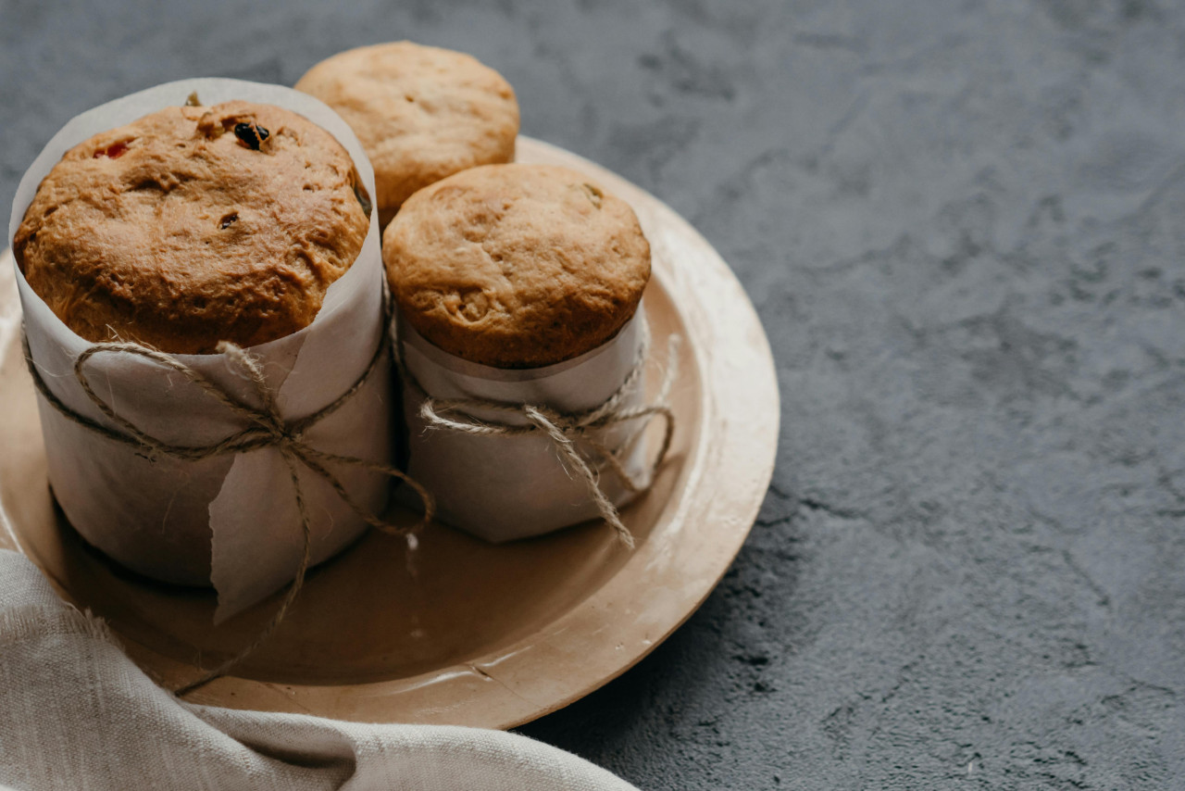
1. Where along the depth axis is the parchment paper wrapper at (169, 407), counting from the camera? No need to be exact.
42 centimetres.
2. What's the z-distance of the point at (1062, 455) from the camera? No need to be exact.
57 centimetres.
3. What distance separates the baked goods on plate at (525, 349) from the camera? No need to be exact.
44 centimetres.
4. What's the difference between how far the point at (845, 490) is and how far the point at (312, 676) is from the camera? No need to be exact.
10 centimetres.
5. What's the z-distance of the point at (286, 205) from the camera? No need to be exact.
43 centimetres.
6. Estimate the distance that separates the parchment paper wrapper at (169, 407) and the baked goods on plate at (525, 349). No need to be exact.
10 centimetres.
